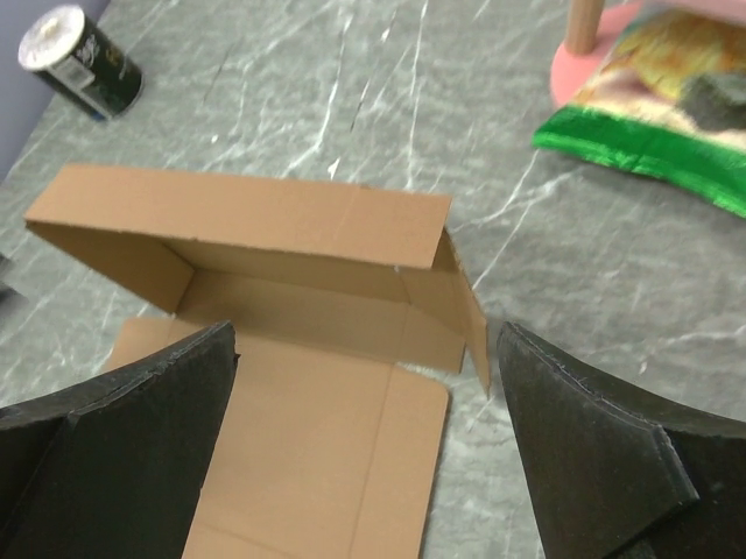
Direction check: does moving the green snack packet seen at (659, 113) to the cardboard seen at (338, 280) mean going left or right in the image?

left

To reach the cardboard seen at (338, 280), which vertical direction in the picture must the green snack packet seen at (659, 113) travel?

down

